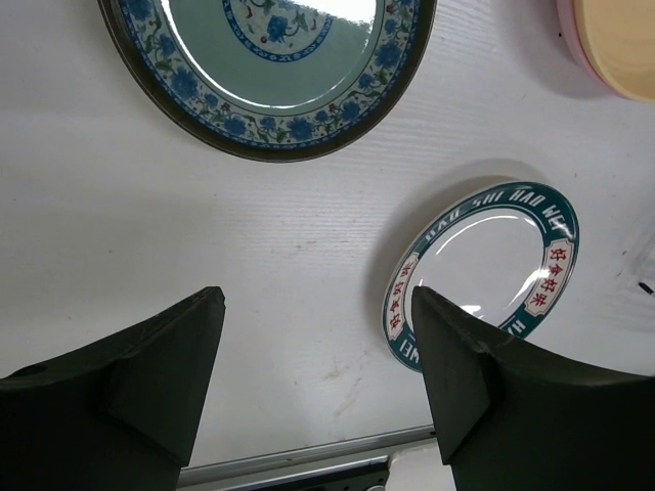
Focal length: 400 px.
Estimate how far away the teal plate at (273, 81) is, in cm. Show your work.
Actual span ≈ 13.0 cm
Edges: (137, 80), (409, 80)
Span in pixels = 409 − 137 = 272 px
Distance from the camera = focal length × actual span ÷ span in pixels = 400 × 13.0 ÷ 272 = 19.1 cm
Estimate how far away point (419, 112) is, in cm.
24.2
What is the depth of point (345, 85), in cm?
21.0
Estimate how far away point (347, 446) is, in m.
0.388
